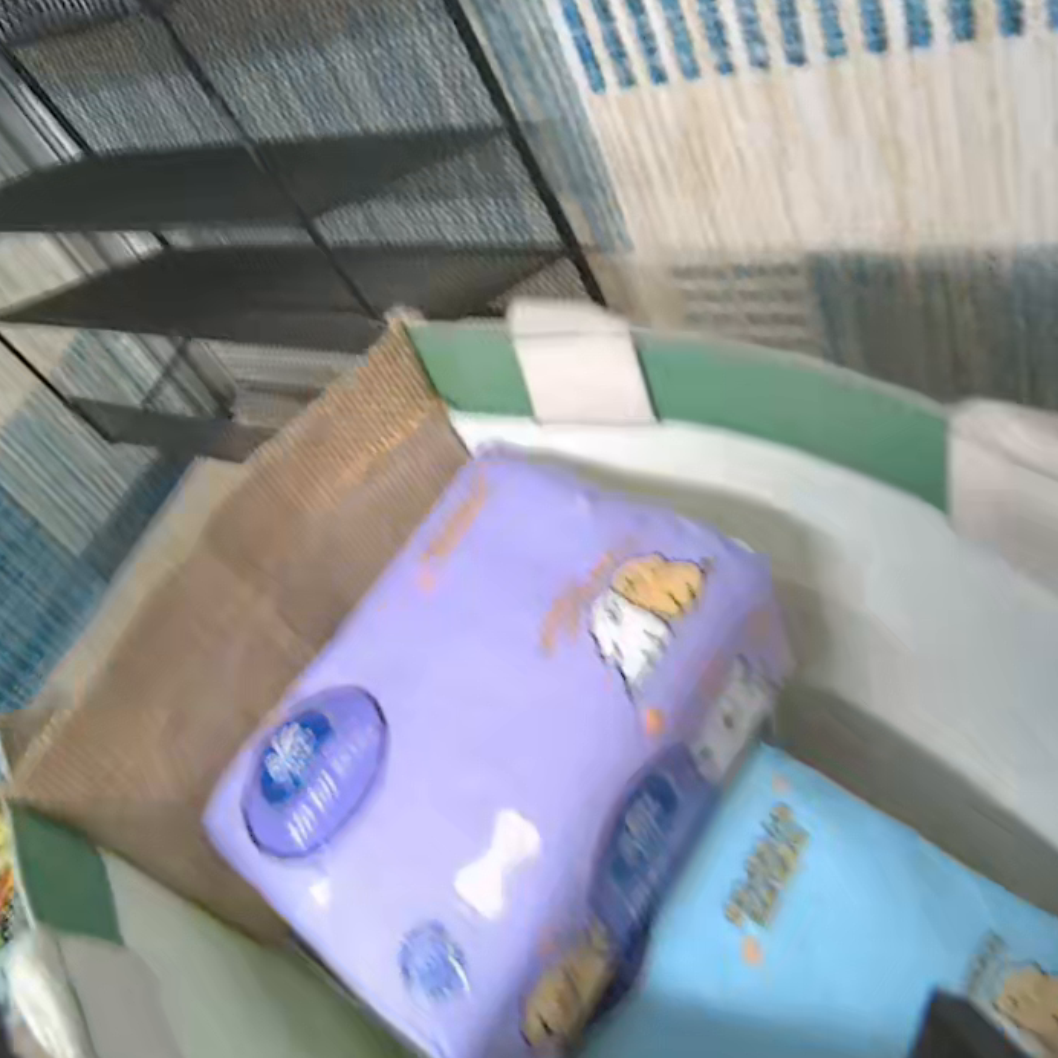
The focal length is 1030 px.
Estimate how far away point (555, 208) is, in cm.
47.7
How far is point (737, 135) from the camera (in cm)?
43.7
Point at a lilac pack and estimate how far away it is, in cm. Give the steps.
Pixel: (464, 803)
Edges: (348, 988), (662, 510)
Size in the image = sqrt((662 - 348)^2 + (988 - 510)^2) = 572 px
Actual size: about 13.5 cm
Distance from the camera = focal length * actual size / size in the image = 1030 * 13.5 / 572 = 24.3 cm
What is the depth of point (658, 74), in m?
0.434
